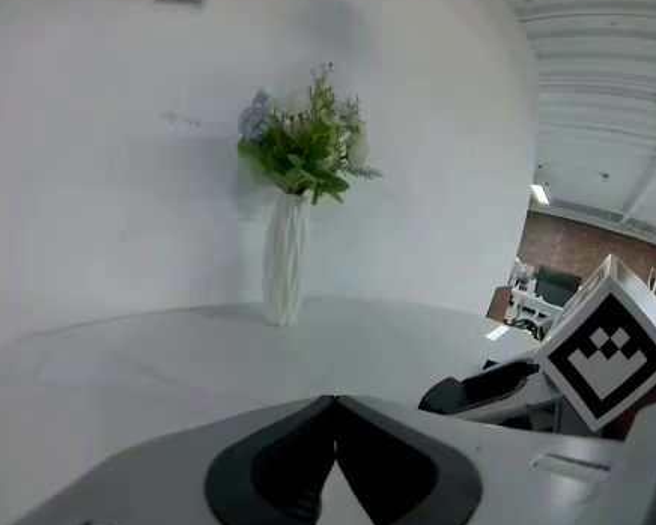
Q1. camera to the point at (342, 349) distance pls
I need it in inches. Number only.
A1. 12.8

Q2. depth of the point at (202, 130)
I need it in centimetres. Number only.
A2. 31.7

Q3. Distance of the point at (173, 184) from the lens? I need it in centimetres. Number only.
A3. 31.6

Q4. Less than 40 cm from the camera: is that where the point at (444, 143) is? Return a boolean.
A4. False

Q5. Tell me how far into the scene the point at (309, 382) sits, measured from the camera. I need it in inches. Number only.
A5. 9.6

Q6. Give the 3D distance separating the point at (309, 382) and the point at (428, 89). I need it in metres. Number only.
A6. 0.762

